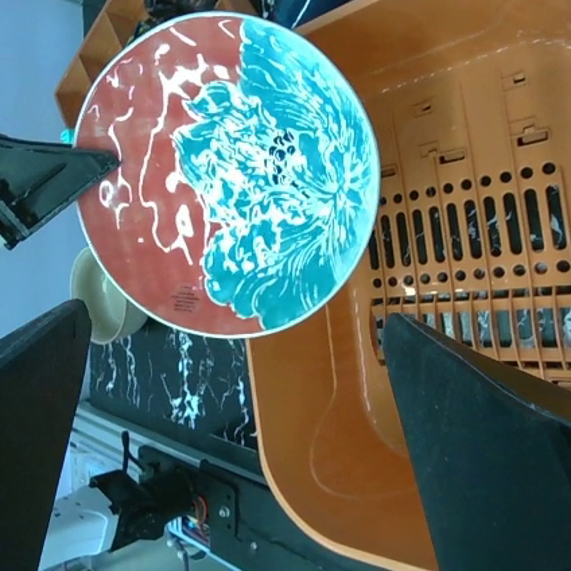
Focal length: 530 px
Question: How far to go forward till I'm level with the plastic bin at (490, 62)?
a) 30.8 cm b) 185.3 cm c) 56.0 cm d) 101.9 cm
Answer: a) 30.8 cm

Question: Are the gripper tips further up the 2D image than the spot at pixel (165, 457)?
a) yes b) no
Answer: a) yes

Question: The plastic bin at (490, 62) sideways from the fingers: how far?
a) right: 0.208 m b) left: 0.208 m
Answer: a) right: 0.208 m

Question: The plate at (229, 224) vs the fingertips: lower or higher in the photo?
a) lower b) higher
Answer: b) higher

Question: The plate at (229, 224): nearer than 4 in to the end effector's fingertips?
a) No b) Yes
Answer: a) No

